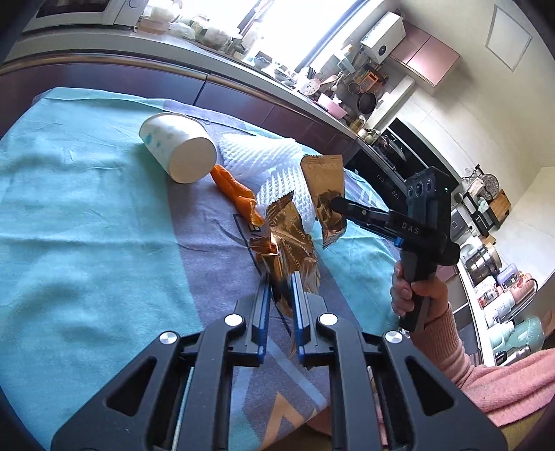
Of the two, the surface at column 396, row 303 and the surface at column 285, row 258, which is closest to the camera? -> The nearer one is the surface at column 285, row 258.
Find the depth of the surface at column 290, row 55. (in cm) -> Approximately 130.4 cm.
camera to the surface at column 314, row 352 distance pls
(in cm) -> About 6.5 cm from the camera.
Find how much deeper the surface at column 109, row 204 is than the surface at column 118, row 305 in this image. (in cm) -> The surface at column 109, row 204 is 3.6 cm farther back.
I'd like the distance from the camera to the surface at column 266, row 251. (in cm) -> About 11.6 cm from the camera.
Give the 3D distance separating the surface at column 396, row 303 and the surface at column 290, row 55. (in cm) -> They're about 179.6 cm apart.
